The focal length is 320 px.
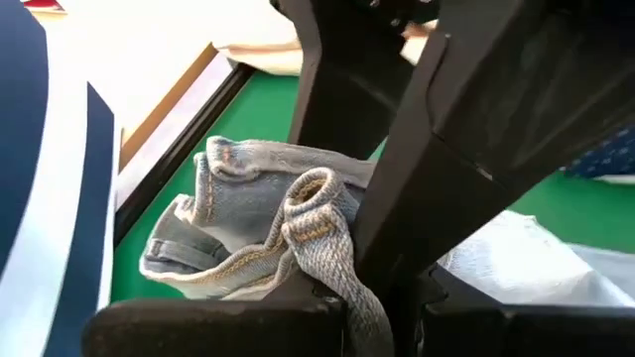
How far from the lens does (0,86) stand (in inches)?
10.75

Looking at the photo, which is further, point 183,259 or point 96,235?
point 96,235

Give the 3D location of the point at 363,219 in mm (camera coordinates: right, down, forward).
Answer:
(10, 8, 71)

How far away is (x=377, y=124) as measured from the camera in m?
0.106

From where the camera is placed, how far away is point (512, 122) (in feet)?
0.159

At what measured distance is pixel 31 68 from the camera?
31.3 centimetres

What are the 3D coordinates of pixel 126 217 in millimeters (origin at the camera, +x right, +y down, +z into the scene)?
(-261, 49, 429)

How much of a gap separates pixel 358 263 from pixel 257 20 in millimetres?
511

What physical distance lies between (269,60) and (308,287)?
484 millimetres

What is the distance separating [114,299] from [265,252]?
37.5cm

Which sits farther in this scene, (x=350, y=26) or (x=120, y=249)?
(x=120, y=249)

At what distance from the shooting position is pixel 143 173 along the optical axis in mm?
462

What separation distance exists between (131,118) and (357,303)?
1.802 feet

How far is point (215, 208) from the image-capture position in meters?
0.104

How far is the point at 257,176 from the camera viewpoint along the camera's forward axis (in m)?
0.100

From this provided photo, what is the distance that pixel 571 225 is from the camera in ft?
1.126

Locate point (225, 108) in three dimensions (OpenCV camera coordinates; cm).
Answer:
(-15.1, -11.6, 51.1)

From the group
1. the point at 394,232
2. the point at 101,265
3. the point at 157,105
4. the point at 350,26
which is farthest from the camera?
the point at 157,105

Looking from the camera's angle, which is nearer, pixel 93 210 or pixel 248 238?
pixel 248 238

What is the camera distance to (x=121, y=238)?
421mm

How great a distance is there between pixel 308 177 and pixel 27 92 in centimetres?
35.4

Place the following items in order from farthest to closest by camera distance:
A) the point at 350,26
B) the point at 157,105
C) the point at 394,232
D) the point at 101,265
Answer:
the point at 157,105, the point at 101,265, the point at 350,26, the point at 394,232

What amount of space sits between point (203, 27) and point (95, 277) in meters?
0.478
